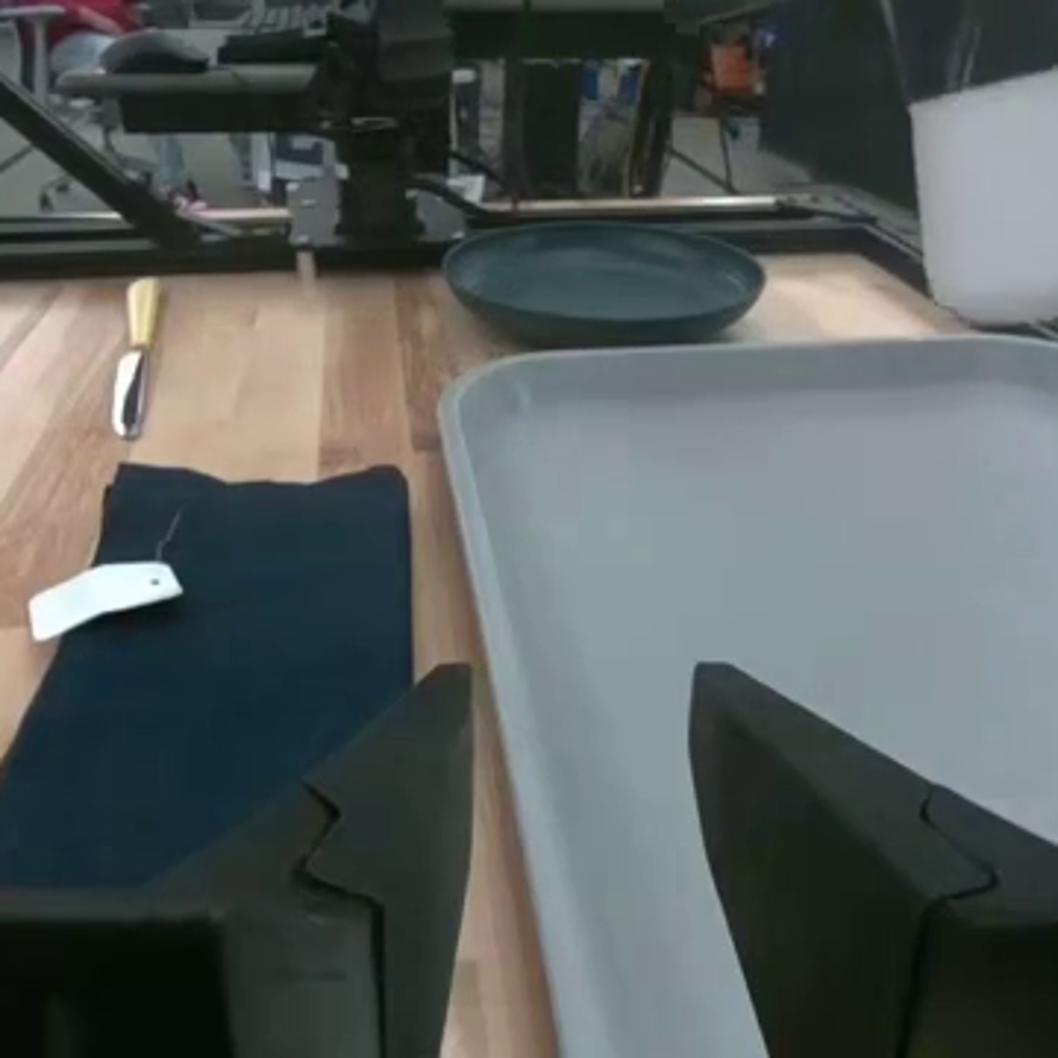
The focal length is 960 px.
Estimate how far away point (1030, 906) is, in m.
0.057
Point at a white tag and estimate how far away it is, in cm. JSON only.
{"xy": [119, 586], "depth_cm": 33.0}
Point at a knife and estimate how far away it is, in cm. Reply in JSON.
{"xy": [145, 292], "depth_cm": 59.6}
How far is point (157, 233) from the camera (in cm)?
66.5
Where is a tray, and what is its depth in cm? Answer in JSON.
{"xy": [1012, 559], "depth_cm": 37.4}
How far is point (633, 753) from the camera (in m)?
0.282
